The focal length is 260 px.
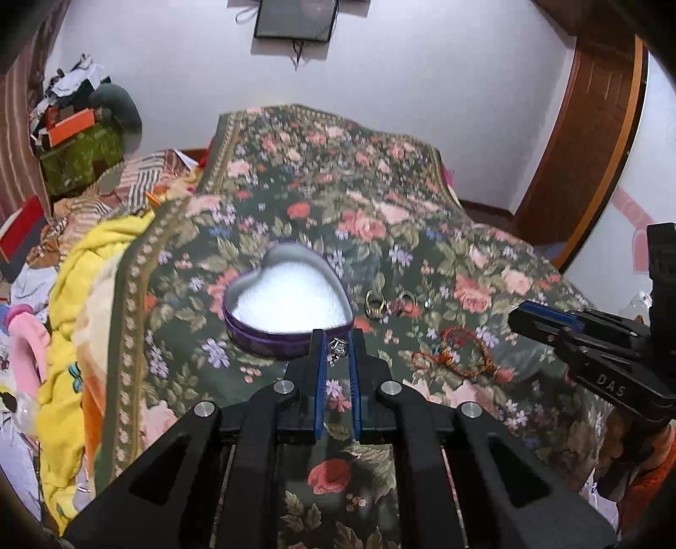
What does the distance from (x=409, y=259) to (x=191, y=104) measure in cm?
154.2

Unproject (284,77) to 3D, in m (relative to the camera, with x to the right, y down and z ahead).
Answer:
(-0.296, -1.068, 1.113)

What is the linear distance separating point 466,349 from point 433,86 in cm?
165.3

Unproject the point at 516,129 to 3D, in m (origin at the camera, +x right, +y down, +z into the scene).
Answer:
(1.411, -1.129, 1.466)

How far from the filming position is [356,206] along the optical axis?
33.6 cm

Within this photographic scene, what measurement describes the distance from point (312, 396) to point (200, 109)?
5.355 feet

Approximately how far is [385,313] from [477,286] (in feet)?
0.456

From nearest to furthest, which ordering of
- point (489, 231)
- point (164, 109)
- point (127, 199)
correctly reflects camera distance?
point (489, 231) → point (127, 199) → point (164, 109)

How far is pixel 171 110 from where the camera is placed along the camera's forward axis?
105.6 centimetres

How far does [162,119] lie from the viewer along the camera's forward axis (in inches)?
42.21

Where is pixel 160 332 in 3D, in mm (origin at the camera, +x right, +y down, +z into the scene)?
(-149, 50, 175)

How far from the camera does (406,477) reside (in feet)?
0.138

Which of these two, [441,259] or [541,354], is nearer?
[541,354]

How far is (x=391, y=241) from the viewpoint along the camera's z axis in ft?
0.959

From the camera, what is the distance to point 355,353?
10.1 centimetres

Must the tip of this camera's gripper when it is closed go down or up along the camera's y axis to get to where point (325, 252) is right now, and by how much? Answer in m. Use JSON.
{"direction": "up", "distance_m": 0.055}

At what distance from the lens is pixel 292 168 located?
23.28 inches

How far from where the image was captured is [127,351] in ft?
0.576

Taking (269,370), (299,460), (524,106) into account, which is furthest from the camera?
(524,106)

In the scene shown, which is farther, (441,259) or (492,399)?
(441,259)

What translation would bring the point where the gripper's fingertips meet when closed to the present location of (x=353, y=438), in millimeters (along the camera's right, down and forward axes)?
(10, 77, 18)

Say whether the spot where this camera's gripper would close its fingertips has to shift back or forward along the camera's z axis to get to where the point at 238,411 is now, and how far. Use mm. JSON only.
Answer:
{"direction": "back", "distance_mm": 64}

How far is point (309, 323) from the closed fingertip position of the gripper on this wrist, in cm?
6.3

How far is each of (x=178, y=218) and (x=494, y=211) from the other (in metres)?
2.449

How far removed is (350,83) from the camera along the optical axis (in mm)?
1194

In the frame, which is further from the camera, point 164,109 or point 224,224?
point 164,109

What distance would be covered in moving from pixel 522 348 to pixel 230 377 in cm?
28.0
